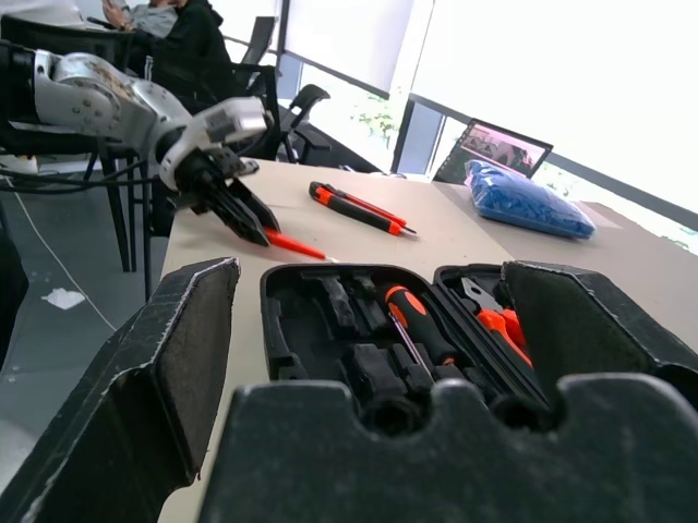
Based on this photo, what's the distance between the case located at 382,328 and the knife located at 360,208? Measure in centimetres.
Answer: 23 cm
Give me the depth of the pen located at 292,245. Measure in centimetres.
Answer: 41 cm
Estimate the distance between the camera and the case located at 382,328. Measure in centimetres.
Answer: 32 cm
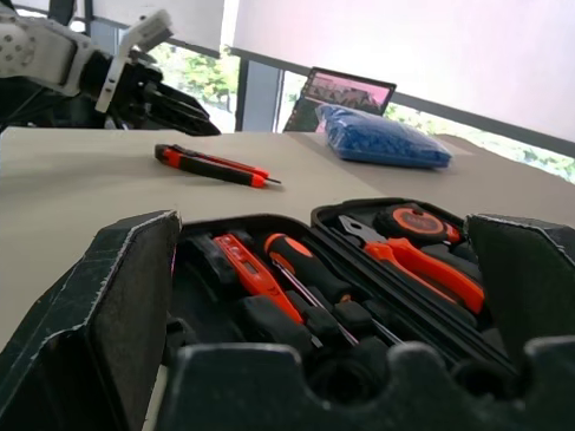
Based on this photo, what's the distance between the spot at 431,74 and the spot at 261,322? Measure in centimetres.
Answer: 92 cm
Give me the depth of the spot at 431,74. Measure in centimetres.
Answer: 103 cm
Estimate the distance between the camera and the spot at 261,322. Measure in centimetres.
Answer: 25 cm
